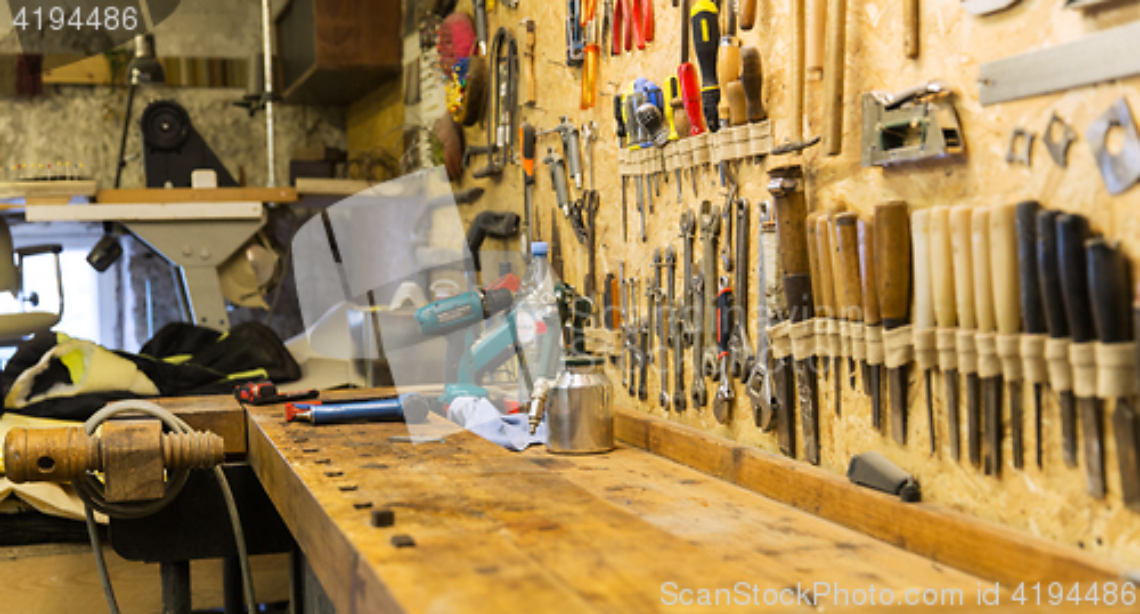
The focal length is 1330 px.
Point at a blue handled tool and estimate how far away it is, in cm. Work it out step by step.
Position in the image: (363, 411)
Opposite edges: (286, 414), (429, 407)
Span in the image = √((429 - 286)² + (414 - 407)²) = 143 px
Physical span ≈ 25.7 cm
Depth = focal length · physical span / span in the image = 1330 · 25.7 / 143 = 239.0 cm
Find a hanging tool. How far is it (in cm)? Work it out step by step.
Position in the image: (796, 297)
Opposite edges: (787, 167), (810, 462)
Span in the image = √((810 - 787)² + (462 - 167)²) = 296 px
Physical span ≈ 40.3 cm
Depth = focal length · physical span / span in the image = 1330 · 40.3 / 296 = 181.1 cm
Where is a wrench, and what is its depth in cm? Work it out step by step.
Position in the image: (742, 300)
Opposite edges: (742, 199), (742, 380)
Span in the image = 380 - 199 = 181 px
Physical span ≈ 26.8 cm
Depth = focal length · physical span / span in the image = 1330 · 26.8 / 181 = 196.9 cm
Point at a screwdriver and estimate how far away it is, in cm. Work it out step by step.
Position in the image: (527, 186)
Opposite edges: (527, 124), (527, 254)
Span in the image = 254 - 124 = 130 px
Physical span ≈ 28.3 cm
Depth = focal length · physical span / span in the image = 1330 · 28.3 / 130 = 289.5 cm
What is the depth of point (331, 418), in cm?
234.5
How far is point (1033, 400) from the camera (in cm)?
150.2
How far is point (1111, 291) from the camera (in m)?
1.408
